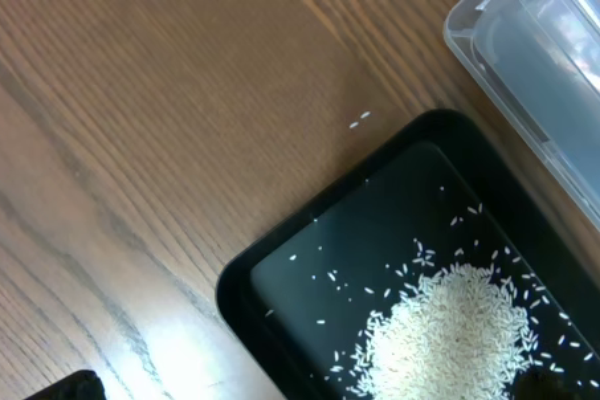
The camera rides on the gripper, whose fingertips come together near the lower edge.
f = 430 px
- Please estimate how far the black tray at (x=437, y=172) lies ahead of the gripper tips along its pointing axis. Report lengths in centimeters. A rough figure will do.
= 21
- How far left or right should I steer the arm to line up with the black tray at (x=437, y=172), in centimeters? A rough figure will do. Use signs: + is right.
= 9
